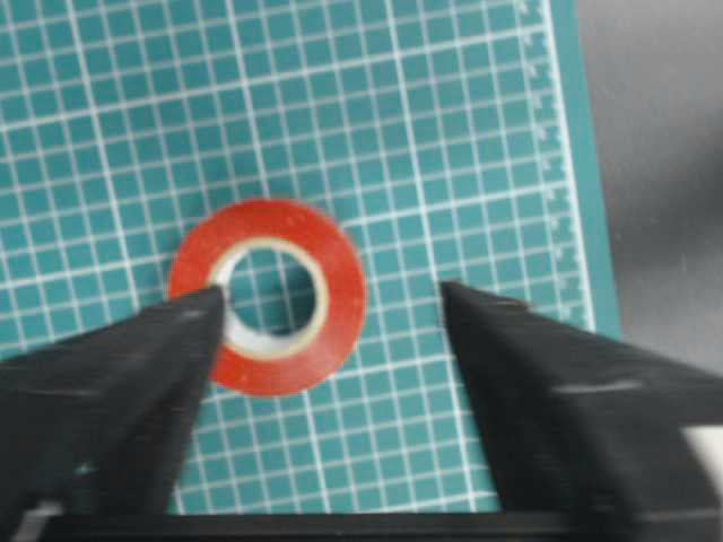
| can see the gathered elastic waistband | False. |
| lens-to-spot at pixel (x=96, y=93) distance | 233mm. |
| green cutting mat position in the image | (x=452, y=134) |
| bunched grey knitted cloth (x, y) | No bunched grey knitted cloth in this image. |
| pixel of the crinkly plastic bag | Can't see any crinkly plastic bag. |
